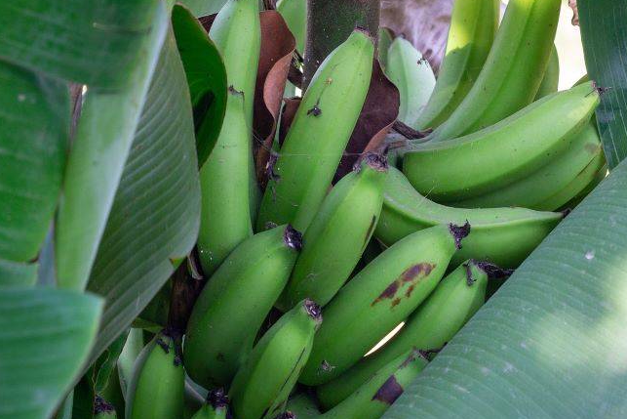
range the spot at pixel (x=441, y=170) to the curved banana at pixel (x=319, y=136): 108 mm
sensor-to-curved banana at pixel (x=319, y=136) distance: 758 mm
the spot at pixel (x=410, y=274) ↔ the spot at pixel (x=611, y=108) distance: 216 mm
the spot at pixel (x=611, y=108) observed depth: 809 mm
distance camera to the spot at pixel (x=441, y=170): 807 mm
